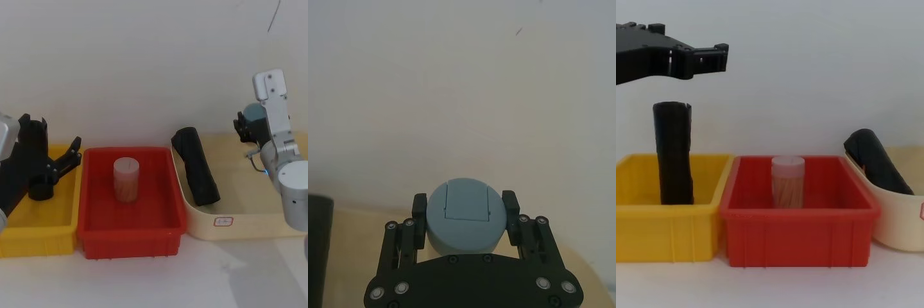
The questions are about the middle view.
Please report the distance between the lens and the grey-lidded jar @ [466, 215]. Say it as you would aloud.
fifteen centimetres
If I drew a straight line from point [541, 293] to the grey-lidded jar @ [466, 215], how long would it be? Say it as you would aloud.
six centimetres
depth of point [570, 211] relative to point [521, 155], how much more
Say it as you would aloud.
five centimetres
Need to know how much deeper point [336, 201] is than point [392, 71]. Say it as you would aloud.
seven centimetres
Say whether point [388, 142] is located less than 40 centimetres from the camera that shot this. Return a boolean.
true
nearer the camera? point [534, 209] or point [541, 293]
point [541, 293]
